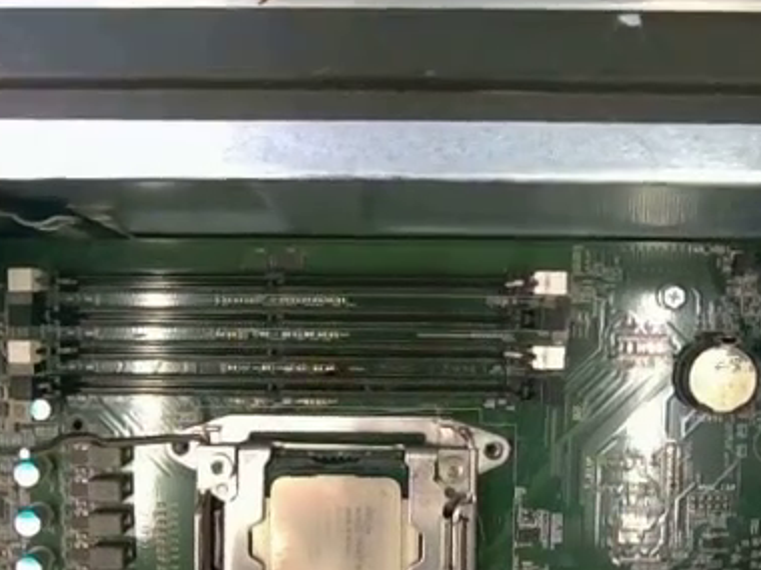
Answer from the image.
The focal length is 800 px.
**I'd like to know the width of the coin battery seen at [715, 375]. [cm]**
2.4 centimetres wide.

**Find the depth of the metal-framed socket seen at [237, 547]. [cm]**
It's 23.8 centimetres away.

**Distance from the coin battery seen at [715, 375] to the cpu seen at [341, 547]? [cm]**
They're about 12.2 centimetres apart.

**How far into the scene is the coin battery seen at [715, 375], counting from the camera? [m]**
0.234 metres or so.

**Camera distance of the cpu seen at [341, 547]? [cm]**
23.6 centimetres from the camera.

